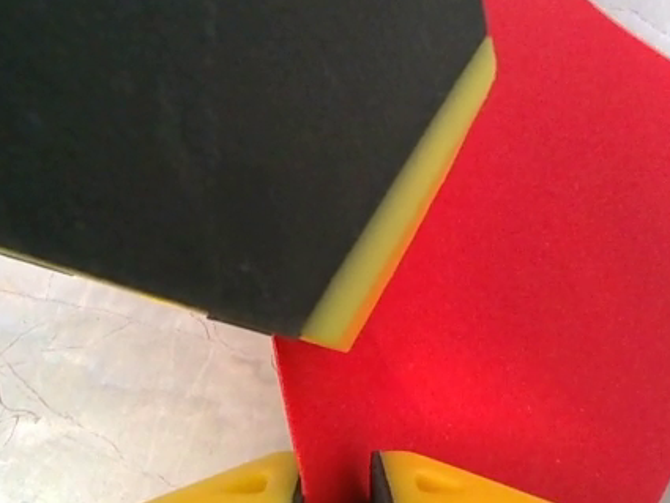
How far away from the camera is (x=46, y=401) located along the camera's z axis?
0.404 feet

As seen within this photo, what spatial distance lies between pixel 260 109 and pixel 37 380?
10.9 centimetres

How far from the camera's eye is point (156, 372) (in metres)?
0.125

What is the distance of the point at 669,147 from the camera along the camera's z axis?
5.42 inches

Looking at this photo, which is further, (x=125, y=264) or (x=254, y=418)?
(x=254, y=418)

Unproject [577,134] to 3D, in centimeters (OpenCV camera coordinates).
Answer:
(5.4, -2.6, 13.8)

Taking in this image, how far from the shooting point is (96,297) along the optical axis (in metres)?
0.132

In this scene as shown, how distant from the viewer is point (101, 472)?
4.63 inches

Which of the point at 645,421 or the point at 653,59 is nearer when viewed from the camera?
the point at 645,421

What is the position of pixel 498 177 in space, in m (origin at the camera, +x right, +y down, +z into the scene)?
(0.036, -0.016, 0.134)

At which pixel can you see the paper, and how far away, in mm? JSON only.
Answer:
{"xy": [577, 232], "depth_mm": 129}

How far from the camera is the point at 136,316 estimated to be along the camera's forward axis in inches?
5.11

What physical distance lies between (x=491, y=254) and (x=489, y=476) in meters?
0.043

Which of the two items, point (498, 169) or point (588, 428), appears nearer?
point (588, 428)

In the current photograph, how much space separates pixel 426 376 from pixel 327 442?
0.109ft

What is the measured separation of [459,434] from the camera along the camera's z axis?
114mm

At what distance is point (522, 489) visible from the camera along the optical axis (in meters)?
0.110
